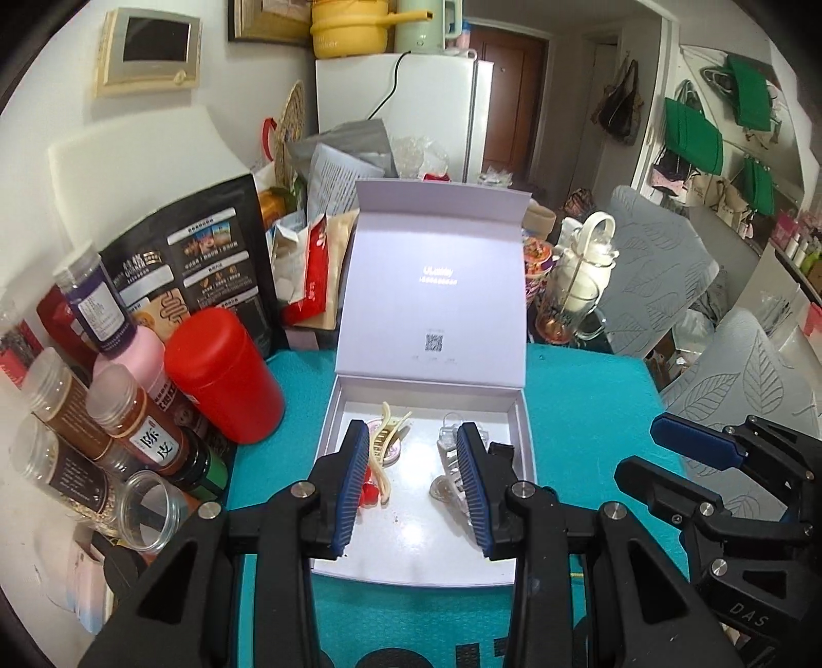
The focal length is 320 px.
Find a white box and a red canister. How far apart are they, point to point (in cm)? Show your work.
White box: at (435, 272), depth ≈ 37.8 cm
Red canister: at (215, 363), depth ≈ 26.0 cm
Difference across the image ≈ 24.1 cm
Depth difference = 37.8 − 26.0 = 11.8 cm
Distance = √(difference across the image² + depth difference²) = √(24.1² + 11.8²) = 26.8 cm
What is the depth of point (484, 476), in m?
0.085
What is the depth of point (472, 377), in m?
0.354
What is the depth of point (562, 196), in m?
2.633
